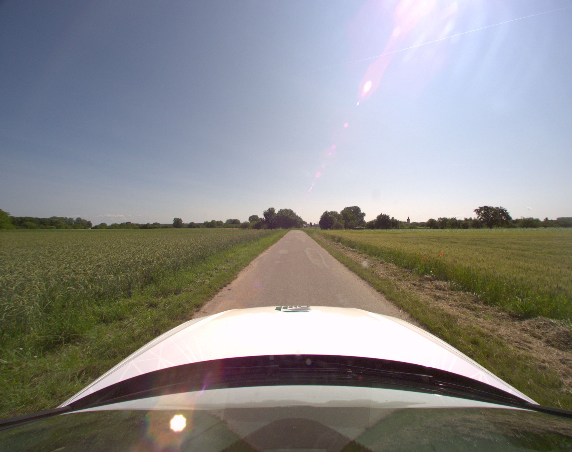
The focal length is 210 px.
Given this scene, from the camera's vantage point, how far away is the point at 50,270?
4016 mm

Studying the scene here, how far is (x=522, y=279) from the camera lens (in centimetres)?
385

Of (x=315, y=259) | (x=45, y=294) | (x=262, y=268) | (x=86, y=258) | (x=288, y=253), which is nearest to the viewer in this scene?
(x=45, y=294)

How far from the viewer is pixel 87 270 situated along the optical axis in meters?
4.48

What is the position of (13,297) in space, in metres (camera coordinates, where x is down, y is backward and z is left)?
(1.10, -3.26, 4.20)

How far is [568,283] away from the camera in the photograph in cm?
360

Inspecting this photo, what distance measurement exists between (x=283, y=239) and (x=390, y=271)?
17.7 metres

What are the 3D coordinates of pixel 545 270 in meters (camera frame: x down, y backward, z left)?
(1.01, -4.83, -5.77)

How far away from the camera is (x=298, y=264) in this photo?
8.49m

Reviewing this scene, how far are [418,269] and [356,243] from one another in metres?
7.30

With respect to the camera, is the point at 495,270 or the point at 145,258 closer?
the point at 495,270

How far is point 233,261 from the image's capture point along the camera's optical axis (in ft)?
28.9

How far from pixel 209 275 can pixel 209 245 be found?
409 centimetres

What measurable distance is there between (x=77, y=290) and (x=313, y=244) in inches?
573

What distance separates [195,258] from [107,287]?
3.68m

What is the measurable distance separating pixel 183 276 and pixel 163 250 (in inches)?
99.5

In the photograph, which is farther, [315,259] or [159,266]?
[315,259]

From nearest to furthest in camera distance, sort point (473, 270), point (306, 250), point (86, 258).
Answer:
point (473, 270)
point (86, 258)
point (306, 250)

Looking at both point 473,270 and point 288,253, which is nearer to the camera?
point 473,270

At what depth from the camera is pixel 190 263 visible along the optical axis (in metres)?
7.33

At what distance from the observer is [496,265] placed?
18.4ft

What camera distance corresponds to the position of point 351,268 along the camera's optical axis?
24.1 ft

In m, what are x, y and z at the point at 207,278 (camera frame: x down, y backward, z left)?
(1.45, -5.87, 2.27)
